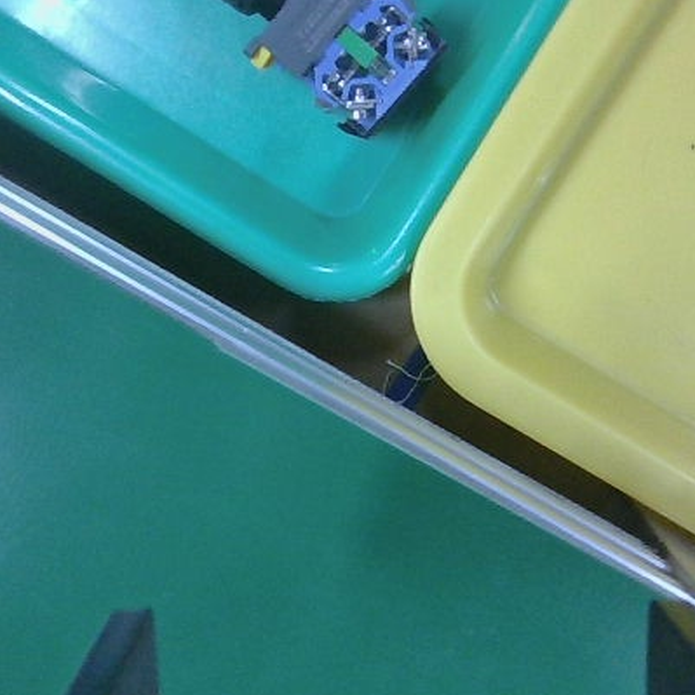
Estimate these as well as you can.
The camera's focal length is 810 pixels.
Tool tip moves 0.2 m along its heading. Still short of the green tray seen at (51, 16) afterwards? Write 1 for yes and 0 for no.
0
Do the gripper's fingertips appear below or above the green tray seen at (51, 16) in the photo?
Below.
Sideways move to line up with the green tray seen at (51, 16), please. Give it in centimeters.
9.7 cm left.
